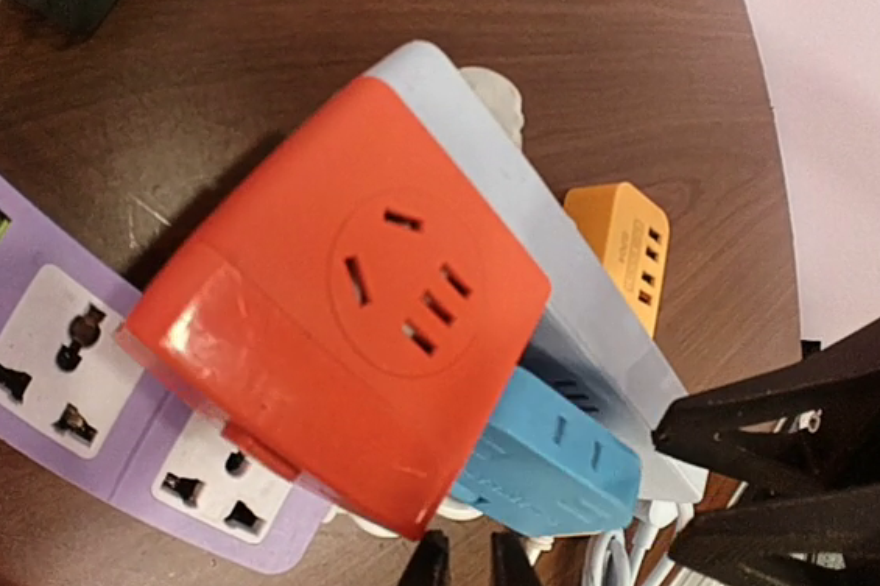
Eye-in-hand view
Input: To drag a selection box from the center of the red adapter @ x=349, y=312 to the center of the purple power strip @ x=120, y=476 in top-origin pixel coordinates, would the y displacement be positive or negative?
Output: positive
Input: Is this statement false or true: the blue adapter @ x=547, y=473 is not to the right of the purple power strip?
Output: false
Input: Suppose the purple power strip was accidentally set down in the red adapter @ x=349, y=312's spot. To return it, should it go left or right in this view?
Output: left
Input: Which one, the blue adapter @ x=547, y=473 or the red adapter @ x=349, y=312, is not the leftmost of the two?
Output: the blue adapter
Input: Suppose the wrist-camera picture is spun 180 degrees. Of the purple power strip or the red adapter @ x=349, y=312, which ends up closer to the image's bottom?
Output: the red adapter
